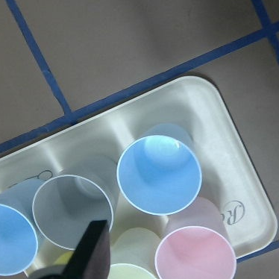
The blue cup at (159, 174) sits 227mm from the gripper's fingertips.
